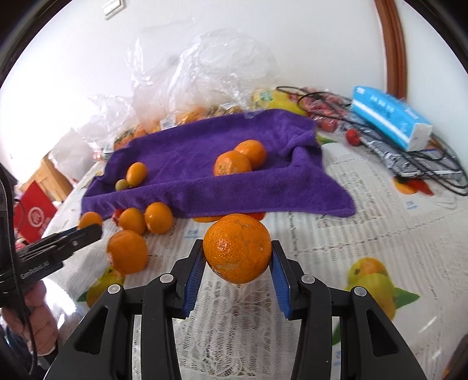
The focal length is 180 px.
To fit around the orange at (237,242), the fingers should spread 40 mm.
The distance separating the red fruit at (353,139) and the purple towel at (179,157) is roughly 293 mm.
